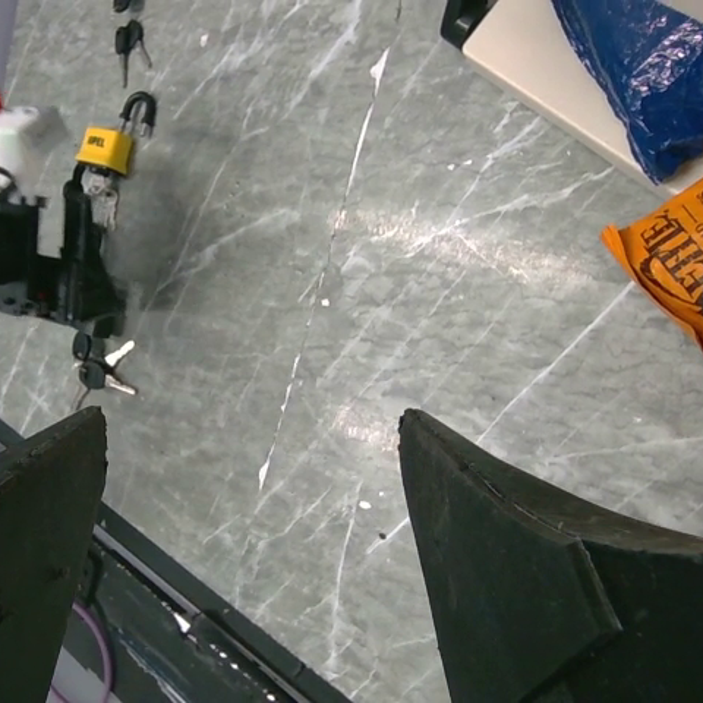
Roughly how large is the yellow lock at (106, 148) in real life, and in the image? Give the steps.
True span ~ 4.6 cm
Opposite edges: (82, 141), (129, 155)
Span in the image = sqrt((129 - 82)**2 + (155 - 141)**2) = 49 px
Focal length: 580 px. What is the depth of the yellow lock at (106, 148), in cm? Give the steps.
Depth = focal length * true span / span in the image = 580 * 4.6 / 49 = 54.4 cm
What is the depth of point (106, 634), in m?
0.548
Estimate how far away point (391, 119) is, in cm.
38.2
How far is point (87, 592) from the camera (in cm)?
56.2
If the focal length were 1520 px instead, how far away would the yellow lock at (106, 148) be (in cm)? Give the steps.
Depth = focal length * true span / span in the image = 1520 * 4.6 / 49 = 142.7 cm
